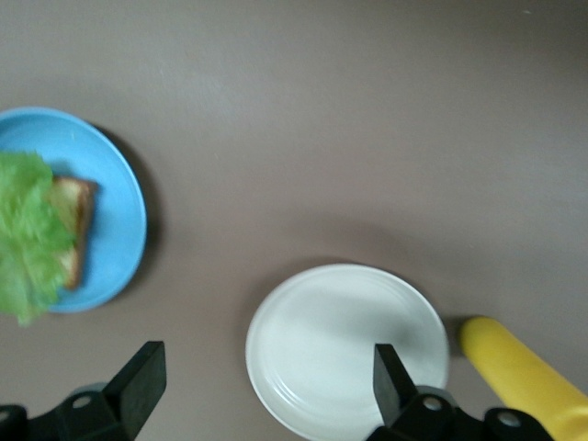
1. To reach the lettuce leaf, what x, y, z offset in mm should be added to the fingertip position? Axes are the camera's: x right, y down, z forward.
[-229, -63, 163]
